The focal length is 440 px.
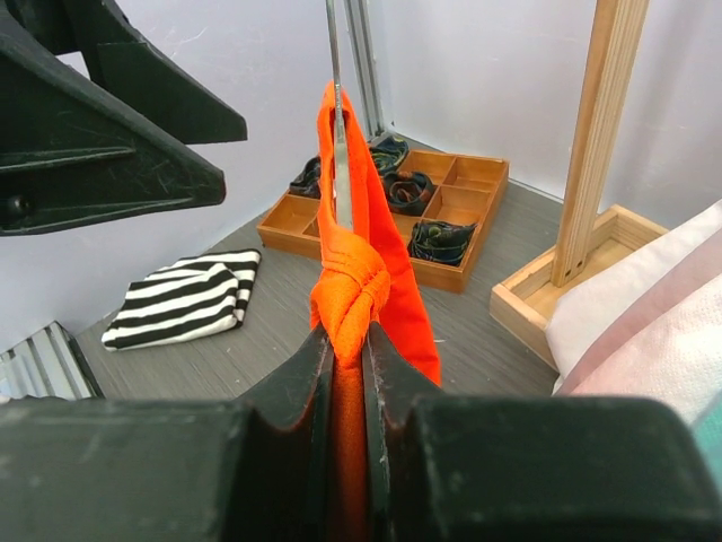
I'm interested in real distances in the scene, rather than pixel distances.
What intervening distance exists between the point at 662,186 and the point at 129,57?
2.135ft

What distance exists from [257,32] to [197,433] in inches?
32.37

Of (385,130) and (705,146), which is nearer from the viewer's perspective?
(705,146)

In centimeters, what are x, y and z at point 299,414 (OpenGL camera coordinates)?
(-0.9, -2.1, -6.8)

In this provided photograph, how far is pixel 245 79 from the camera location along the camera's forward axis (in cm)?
74.9

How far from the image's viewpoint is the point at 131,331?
2.179ft

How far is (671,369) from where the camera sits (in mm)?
161

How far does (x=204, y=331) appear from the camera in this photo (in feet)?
2.110

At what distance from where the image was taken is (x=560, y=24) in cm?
57.2

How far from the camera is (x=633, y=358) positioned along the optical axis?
180 millimetres

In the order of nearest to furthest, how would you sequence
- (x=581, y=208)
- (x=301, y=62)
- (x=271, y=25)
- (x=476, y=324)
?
(x=581, y=208), (x=476, y=324), (x=271, y=25), (x=301, y=62)

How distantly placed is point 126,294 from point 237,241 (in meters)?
0.203

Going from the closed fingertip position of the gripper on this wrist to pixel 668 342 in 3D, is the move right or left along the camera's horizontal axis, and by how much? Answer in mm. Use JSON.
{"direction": "right", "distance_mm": 120}

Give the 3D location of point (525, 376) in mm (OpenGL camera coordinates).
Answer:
(202, -119, -523)

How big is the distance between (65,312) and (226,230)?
1.000ft

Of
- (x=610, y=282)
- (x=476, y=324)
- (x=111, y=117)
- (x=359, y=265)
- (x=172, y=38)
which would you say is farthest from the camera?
(x=172, y=38)

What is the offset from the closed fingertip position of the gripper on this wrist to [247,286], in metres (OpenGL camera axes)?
(-0.166, 0.002, -0.546)

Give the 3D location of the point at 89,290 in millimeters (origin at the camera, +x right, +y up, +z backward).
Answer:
(-451, -25, -747)

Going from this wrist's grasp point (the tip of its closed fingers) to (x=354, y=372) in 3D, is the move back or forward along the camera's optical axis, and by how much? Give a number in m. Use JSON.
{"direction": "back", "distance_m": 0.043}

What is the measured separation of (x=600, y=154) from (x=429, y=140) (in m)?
0.481

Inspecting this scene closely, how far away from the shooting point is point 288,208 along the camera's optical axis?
30.06 inches

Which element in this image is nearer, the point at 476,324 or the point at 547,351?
the point at 547,351

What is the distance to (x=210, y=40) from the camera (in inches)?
26.94

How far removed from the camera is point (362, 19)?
0.812 metres

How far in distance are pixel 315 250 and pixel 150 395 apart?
0.314 m

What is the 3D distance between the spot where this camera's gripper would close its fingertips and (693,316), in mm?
124

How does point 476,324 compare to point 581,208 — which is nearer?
point 581,208
